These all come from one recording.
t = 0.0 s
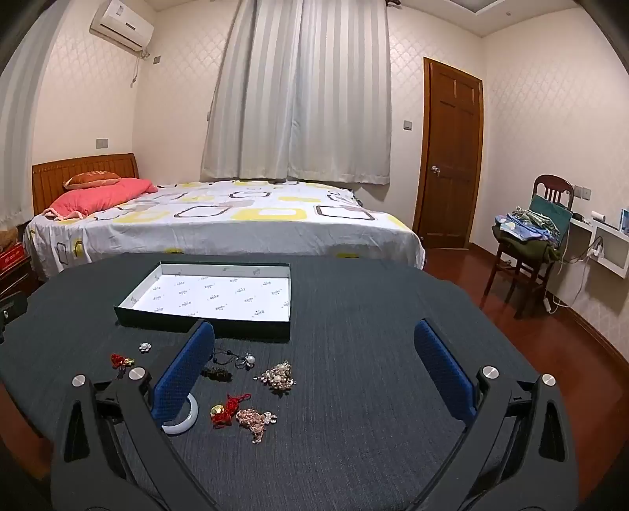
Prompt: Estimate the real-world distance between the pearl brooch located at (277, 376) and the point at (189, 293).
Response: Around 0.29 meters

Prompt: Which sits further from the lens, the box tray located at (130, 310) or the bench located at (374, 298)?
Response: The bench

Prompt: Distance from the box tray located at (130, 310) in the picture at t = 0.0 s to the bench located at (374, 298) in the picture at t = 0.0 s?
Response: Around 0.47 meters

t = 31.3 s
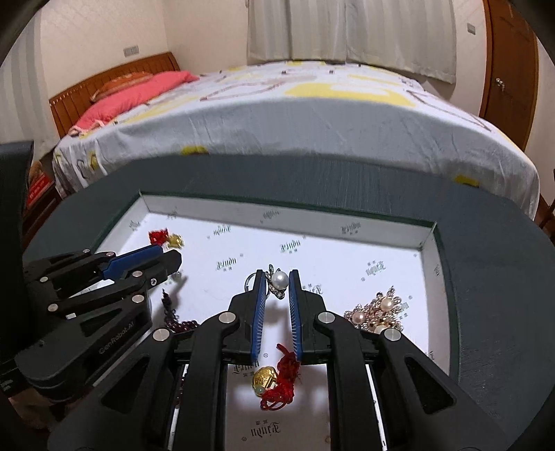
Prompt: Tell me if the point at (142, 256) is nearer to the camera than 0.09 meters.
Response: No

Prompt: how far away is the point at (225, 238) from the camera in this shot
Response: Around 0.21 meters

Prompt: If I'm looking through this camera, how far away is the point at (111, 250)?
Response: Around 0.19 meters

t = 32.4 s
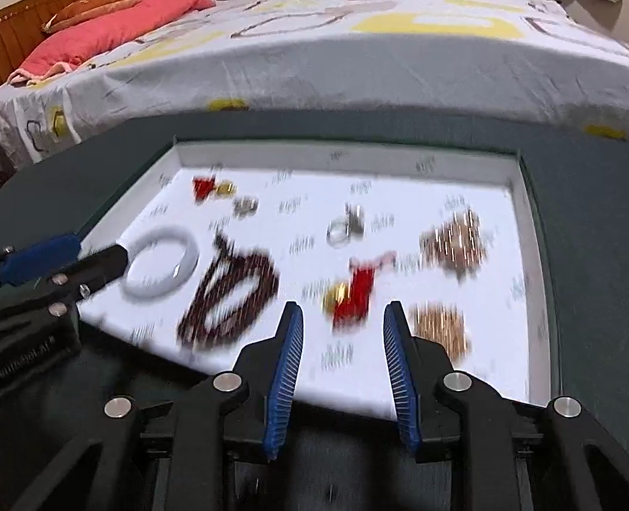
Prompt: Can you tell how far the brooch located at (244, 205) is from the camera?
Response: Around 0.30 meters

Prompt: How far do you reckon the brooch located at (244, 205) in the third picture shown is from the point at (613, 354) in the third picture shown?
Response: Around 0.29 meters

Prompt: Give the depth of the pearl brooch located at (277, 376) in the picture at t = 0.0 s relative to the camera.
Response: Around 0.27 meters

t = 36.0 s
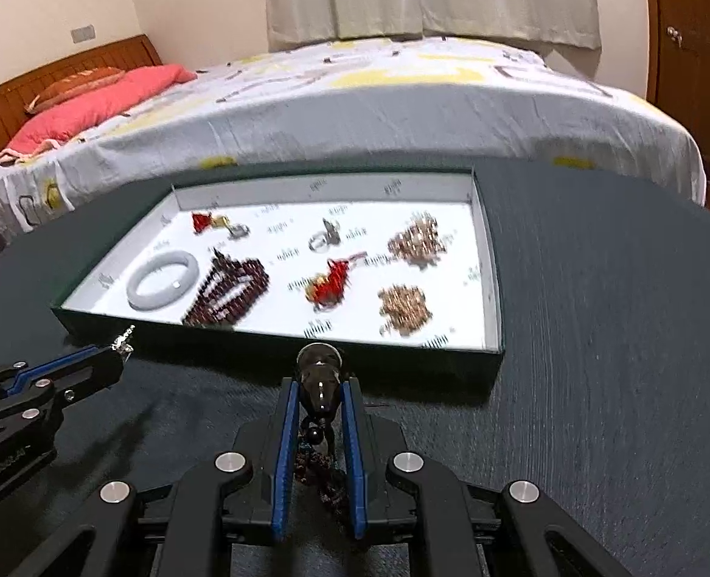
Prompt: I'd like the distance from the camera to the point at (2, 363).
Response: Around 0.24 meters

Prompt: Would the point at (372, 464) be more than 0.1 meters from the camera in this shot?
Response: No

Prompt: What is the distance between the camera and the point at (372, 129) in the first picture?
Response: Around 1.91 meters

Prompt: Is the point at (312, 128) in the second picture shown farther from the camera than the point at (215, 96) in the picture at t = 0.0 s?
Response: No

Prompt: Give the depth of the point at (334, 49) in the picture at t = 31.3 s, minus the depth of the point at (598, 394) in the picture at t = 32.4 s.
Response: 0.99 meters

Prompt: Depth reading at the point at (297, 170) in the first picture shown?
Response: Around 2.01 meters

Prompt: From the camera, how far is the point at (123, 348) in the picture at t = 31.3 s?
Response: Around 0.07 meters

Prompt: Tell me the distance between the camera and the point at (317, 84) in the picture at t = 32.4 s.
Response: Around 0.48 meters

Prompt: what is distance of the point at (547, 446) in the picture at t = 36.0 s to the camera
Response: Around 0.16 meters

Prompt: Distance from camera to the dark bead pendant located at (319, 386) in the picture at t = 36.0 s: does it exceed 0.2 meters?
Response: No

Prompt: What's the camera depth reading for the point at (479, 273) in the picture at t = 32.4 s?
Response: Around 0.21 meters

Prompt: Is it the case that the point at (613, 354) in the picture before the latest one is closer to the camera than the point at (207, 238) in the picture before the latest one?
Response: Yes

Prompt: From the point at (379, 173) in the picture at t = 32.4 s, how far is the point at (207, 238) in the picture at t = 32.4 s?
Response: Around 0.15 meters

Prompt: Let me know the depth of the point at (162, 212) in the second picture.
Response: Around 0.24 meters

